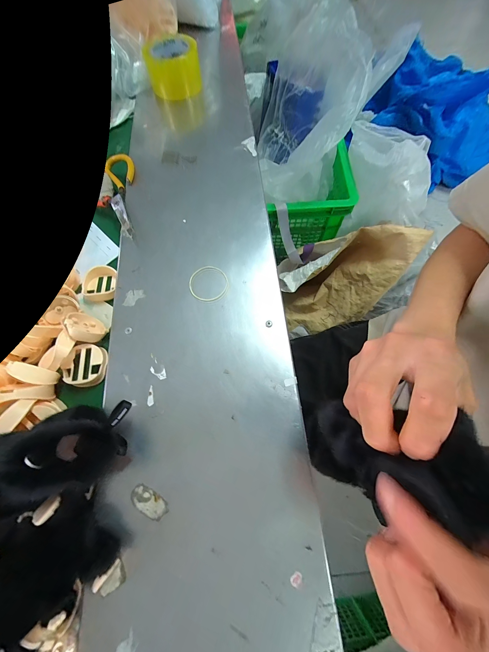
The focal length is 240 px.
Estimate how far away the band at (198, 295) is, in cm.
34.6
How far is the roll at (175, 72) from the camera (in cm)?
50.2
